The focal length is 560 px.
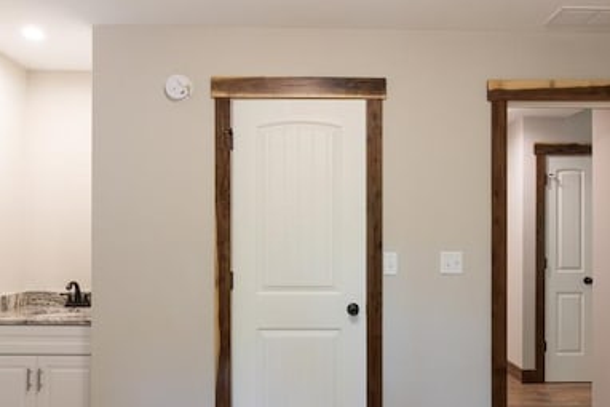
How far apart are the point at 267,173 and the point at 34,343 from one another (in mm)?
1653

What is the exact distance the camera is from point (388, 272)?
297 cm

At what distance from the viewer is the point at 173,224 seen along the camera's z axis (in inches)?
117

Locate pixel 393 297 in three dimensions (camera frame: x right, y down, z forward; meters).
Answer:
(0.48, 0.51, 2.96)

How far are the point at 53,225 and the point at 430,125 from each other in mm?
2603

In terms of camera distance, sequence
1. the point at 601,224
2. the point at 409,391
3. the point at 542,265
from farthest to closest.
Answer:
the point at 542,265 > the point at 601,224 > the point at 409,391

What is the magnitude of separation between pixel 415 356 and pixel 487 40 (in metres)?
1.75

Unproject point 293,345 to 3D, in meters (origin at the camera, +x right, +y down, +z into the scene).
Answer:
(-0.06, 0.77, 2.96)

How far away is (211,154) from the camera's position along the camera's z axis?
2.99m

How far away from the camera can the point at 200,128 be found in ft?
9.86

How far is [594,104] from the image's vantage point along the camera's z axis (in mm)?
3043

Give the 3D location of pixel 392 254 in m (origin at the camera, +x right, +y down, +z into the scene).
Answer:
(0.47, 0.28, 2.97)

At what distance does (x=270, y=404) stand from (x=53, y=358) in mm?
1278

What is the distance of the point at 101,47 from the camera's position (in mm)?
3032

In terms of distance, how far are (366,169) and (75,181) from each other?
2.10m

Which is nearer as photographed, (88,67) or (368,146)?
(368,146)

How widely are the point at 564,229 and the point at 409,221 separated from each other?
281cm

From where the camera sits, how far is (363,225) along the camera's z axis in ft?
9.75

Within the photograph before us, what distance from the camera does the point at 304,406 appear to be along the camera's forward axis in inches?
116

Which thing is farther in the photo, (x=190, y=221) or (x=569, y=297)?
(x=569, y=297)

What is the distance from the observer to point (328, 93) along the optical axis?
9.83ft

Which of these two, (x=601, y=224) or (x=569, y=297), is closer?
(x=601, y=224)

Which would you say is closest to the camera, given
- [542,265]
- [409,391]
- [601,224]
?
[409,391]
